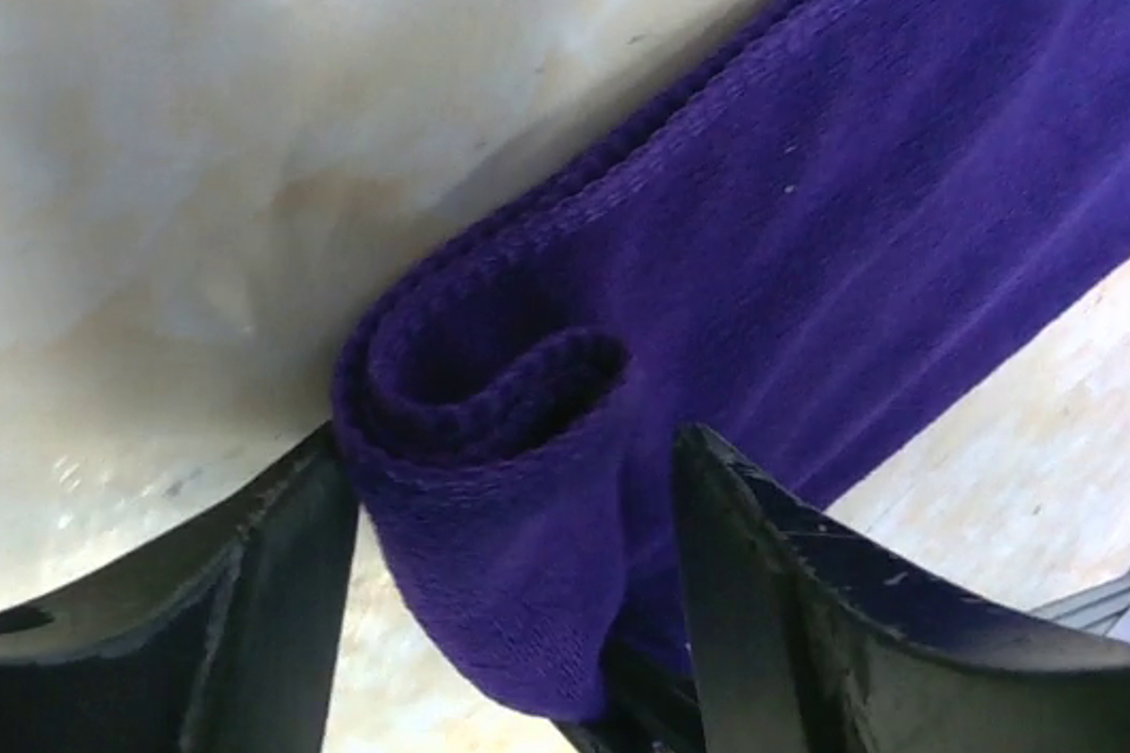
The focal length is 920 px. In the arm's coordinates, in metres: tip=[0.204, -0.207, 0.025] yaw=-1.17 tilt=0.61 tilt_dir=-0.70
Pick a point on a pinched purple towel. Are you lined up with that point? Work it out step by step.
Pinched purple towel: pixel (1109, 5)
Spot straight below the gripper: (512, 446)
Offset right in the image ~ 0.143 m
Offset up in the image ~ 0.050 m
Image right, in the arm's axes = (cos(yaw), sin(yaw)) = (cos(-1.17), sin(-1.17)) = (0.390, -0.921)
Image up, in the arm's axes = (-sin(yaw), cos(yaw)) = (0.921, 0.390)
Move = offset right * image right + offset up * image up = 0.143 * (0.390, -0.921) + 0.050 * (0.921, 0.390) = (0.102, -0.112) m
Goal = tip + move = (0.204, -0.207) + (0.102, -0.112) = (0.306, -0.319) m
Distance to move = sqrt(0.102**2 + (-0.112)**2) = 0.151 m
Lined up (within 0.02 m)? 0.151 >= 0.02, so no
